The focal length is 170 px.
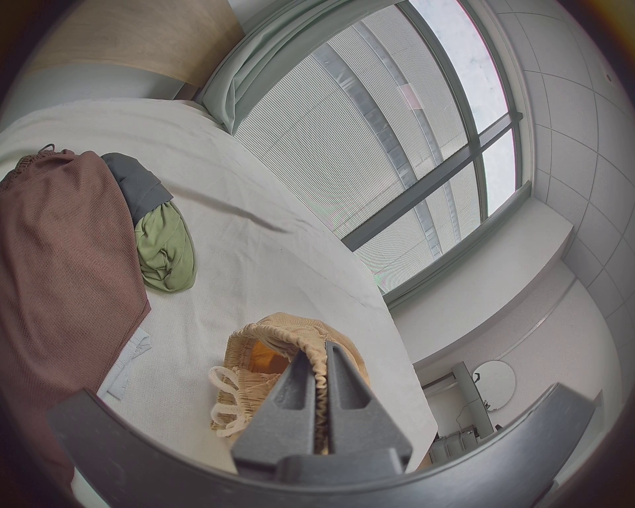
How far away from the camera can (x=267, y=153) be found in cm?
99.9

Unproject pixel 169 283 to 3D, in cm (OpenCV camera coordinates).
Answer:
(-20.5, 4.1, 19.0)

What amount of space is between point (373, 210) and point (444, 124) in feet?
3.37

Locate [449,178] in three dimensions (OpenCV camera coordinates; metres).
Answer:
(1.180, -0.676, 1.212)

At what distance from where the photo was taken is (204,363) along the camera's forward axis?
0.18 metres

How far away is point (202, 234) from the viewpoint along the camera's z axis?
30.3 centimetres

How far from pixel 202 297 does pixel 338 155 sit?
1200 mm

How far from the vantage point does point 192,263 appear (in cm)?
23.1

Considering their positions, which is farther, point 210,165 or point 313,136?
point 313,136

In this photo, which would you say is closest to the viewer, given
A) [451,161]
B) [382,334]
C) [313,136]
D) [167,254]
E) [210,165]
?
[167,254]

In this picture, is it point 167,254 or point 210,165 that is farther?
point 210,165

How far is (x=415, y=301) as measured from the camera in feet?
6.17

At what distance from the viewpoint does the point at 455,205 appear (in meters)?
1.45

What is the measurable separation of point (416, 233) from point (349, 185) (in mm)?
874

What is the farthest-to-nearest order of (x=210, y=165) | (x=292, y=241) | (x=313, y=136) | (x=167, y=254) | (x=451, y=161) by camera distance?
1. (x=451, y=161)
2. (x=313, y=136)
3. (x=292, y=241)
4. (x=210, y=165)
5. (x=167, y=254)

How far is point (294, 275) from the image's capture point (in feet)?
1.65

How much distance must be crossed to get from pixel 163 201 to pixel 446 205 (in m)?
2.02

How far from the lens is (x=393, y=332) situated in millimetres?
1004

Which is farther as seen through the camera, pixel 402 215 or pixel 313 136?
pixel 402 215

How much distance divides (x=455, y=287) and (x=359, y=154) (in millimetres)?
1795

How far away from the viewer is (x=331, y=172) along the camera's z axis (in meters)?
1.17

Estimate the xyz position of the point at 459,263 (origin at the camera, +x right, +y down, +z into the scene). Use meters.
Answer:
(1.738, 0.103, 1.719)

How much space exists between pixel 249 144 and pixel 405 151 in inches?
46.13
